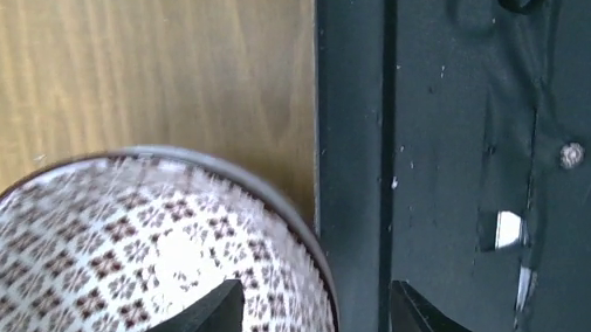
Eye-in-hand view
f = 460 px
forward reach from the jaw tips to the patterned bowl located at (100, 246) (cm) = 2.6
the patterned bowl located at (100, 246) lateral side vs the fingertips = left
